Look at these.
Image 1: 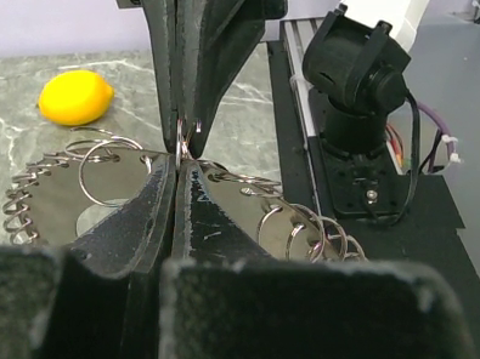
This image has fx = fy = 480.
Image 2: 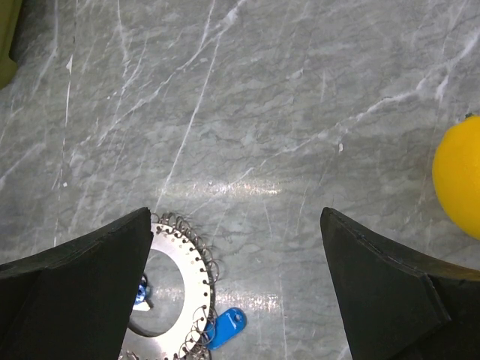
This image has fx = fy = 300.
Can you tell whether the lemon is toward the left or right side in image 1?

Left.

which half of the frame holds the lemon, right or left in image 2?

Right.

